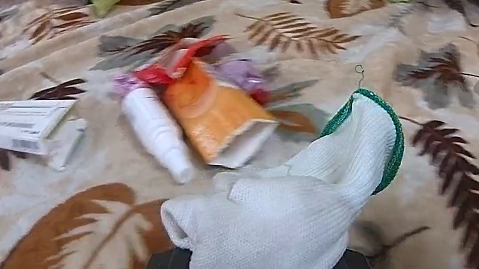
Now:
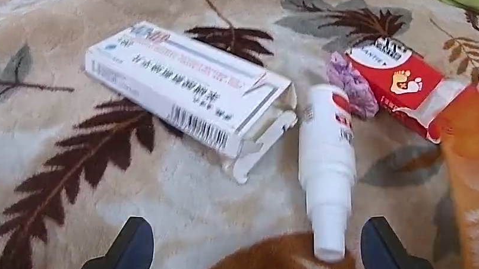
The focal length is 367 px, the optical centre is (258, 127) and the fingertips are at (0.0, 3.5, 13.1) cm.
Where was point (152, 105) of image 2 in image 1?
[4, 144]
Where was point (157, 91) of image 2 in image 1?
[5, 135]
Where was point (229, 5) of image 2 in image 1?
[59, 70]
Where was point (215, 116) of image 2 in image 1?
[31, 135]
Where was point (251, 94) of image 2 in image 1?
[50, 116]
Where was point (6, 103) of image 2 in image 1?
out of view
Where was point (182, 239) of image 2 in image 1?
[26, 208]
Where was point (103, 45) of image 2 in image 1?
out of view
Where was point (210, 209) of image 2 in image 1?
[42, 189]
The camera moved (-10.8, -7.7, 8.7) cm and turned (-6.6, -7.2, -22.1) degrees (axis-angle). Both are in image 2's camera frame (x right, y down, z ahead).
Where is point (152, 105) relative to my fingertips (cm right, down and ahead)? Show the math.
In image 1: (4, 144)
Lens distortion: too large to triangulate
Depth ≈ 18.2 cm
Right of the camera = (x - centre x) * depth / focal length = (152 - 258) * 18.2 / 367 = -5.3 cm
Down from the camera = (y - centre y) * depth / focal length = (105 - 127) * 18.2 / 367 = -1.1 cm
From the fingertips = (right, down, depth) - fingertips = (-5.3, -1.1, 18.2) - (0.0, 3.5, 13.1) = (-5.3, -4.6, 5.1) cm
Is that point where the fingertips would close? no
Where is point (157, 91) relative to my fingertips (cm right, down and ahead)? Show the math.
In image 1: (5, 135)
Lens distortion: too large to triangulate
Depth ≈ 17.8 cm
Right of the camera = (x - centre x) * depth / focal length = (157 - 258) * 17.8 / 367 = -4.9 cm
Down from the camera = (y - centre y) * depth / focal length = (91 - 127) * 17.8 / 367 = -1.7 cm
From the fingertips = (right, down, depth) - fingertips = (-4.9, -1.7, 17.8) - (0.0, 3.5, 13.1) = (-4.9, -5.2, 4.7) cm
Is that point where the fingertips would close? no
